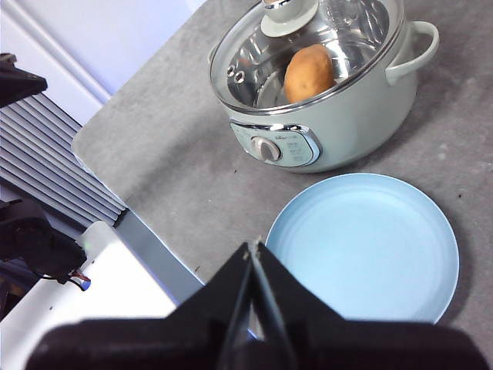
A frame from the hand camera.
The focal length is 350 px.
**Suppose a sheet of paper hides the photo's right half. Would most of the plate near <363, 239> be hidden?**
yes

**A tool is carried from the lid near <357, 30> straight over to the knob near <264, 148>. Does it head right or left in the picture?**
left

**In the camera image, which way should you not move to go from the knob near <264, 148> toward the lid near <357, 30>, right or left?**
left

